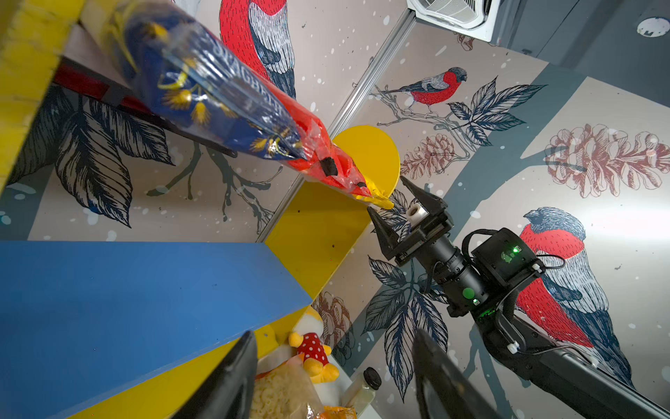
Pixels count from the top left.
[request] What's the distance from my viewpoint to point (214, 402)? (in cm)
[reply] The depth is 6.3 centimetres.
[request] Which is farther out, point (187, 25) or point (458, 134)?
[reply] Point (458, 134) is further.
[request] Let me know the depth of point (166, 232). (in cm)
[reply] Looks like 60.3 centimetres.
[request] What's the distance to point (445, 110) from the camera position? (in cm)
[reply] That's 69.1 centimetres.
[request] I'd like the distance from the camera to point (358, 252). (in cm)
[reply] 75.6 centimetres, roughly.
[request] depth of point (381, 372)
(in cm)
[reply] Close to 68.6 centimetres.
[request] How far would I have to move to get from point (214, 402) to point (458, 134) in a straight line? (in cm)
[reply] Approximately 75.6 centimetres.
